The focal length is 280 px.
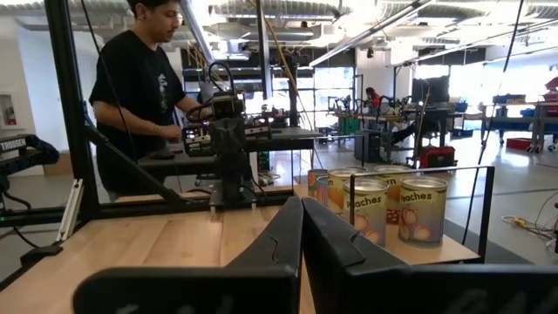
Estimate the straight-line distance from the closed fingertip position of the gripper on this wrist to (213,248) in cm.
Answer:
48.8

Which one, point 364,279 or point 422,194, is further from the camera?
point 422,194

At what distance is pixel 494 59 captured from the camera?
16.478 ft

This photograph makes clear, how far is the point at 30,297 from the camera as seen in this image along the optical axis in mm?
419

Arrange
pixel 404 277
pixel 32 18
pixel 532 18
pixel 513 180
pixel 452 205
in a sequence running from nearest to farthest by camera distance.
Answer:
1. pixel 404 277
2. pixel 452 205
3. pixel 513 180
4. pixel 32 18
5. pixel 532 18

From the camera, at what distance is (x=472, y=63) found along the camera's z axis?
5.042m

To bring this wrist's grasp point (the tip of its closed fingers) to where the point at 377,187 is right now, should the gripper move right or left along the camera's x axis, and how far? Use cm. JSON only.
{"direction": "right", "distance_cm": 15.1}

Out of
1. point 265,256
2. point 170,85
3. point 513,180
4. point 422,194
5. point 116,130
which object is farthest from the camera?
point 513,180

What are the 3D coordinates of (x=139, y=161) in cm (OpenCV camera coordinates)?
(-54.6, 1.1, 113.0)

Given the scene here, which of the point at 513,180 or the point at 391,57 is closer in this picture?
the point at 513,180

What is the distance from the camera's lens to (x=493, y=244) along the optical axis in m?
2.165

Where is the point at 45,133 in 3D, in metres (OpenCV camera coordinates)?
(-3.749, -0.426, 4.587)

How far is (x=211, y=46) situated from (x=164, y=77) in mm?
4113

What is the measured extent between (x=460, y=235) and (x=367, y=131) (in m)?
2.792

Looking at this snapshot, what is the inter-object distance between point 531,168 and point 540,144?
2.578ft

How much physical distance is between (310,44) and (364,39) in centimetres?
93.2

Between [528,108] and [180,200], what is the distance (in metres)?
6.208

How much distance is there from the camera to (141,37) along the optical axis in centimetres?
114.5

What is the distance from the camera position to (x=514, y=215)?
2.698 meters

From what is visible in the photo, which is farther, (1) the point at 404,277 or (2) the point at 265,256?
(2) the point at 265,256

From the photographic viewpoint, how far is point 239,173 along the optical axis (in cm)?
76.0

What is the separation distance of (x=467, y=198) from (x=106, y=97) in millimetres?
3567

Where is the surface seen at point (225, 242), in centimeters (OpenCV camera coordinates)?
(-10.2, 16.8, 57.5)

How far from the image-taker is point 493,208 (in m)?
2.859

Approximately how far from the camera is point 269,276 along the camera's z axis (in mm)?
35

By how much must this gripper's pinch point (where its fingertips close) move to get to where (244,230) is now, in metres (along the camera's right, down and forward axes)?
(-0.080, 0.140, 0.519)

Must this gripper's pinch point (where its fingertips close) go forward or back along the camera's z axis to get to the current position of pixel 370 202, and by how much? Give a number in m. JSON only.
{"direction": "forward", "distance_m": 0.305}
